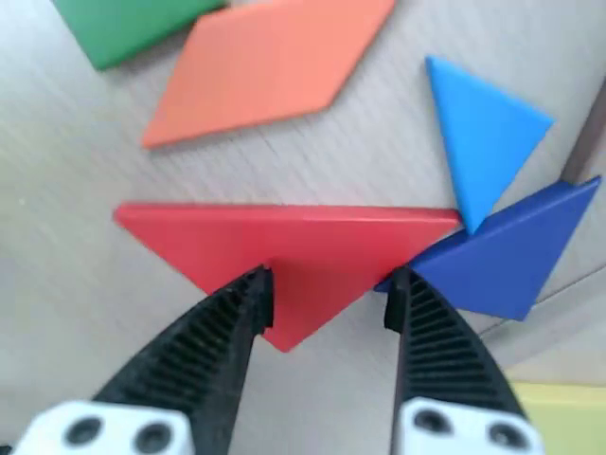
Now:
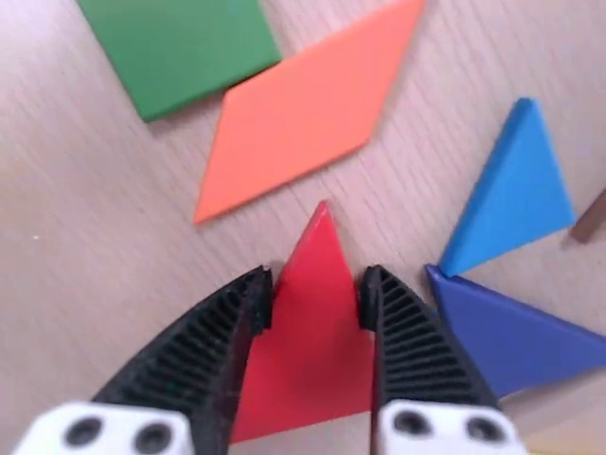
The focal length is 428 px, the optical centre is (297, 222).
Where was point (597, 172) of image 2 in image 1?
[565, 82]
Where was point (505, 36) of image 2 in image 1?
out of view
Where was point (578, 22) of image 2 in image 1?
out of view
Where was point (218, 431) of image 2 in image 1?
on the gripper
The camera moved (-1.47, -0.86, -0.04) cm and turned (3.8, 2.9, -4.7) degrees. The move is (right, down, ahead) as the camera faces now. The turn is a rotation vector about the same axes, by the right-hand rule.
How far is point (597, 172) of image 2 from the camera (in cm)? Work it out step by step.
In image 1: (565, 82)
Lens distortion: small
Without the rotation = (565, 82) rotated by (-3.8, -2.9, 4.7) degrees = (540, 137)
Shift in x = 540 - 597 = -57 px
Pixels from centre = 540 - 297 = 243 px
Depth = (focal length · move right - pixels from centre · move ahead) / shift = (428 · (-1.47) - 243 · (-0.04)) / (-57) = (-629.16 - (-9.72)) / (-57) = -619.44 / (-57) = 10.9 cm
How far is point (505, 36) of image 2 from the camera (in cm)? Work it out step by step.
In image 1: out of view, so can't triangulate
Depth by eye ≈ 9.9 cm
